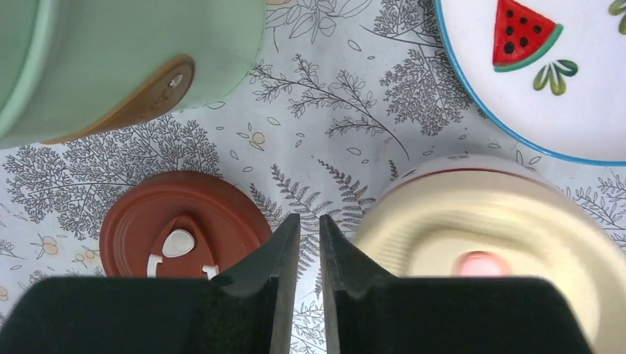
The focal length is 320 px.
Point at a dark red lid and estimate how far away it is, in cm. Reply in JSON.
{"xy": [185, 200], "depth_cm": 19.2}
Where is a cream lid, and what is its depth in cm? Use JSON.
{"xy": [455, 214], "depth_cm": 13.0}
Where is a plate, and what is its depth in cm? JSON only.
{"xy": [537, 49], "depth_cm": 16.0}
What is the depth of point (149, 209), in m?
0.196
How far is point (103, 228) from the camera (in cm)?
20.0
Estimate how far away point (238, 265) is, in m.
0.088
